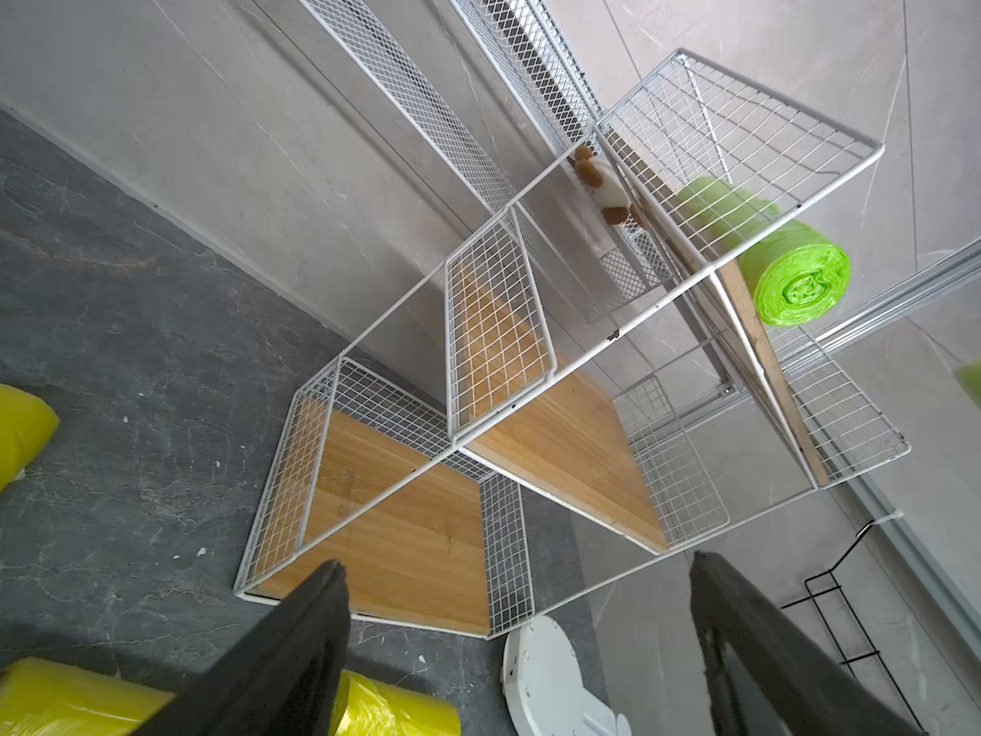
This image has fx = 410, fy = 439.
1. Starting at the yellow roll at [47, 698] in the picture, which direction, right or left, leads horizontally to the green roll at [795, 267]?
right
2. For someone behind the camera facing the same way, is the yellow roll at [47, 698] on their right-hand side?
no
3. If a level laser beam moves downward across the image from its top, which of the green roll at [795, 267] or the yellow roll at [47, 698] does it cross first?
the green roll
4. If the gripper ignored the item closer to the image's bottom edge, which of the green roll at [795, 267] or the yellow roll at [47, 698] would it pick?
the green roll
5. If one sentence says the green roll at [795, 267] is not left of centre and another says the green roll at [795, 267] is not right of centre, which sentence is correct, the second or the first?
the first
